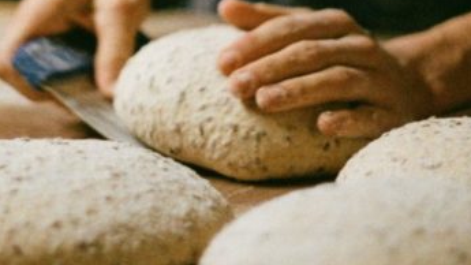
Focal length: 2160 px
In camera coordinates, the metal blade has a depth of 5.0 ft.
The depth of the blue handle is 5.1 ft.
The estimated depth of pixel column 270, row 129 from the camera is 4.6 ft.
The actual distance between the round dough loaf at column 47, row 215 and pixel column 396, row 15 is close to 2.4 ft.
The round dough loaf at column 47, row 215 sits 4.0 ft from the camera.
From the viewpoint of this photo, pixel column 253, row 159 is 4.6 ft away.
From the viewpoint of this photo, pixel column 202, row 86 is 4.7 ft away.
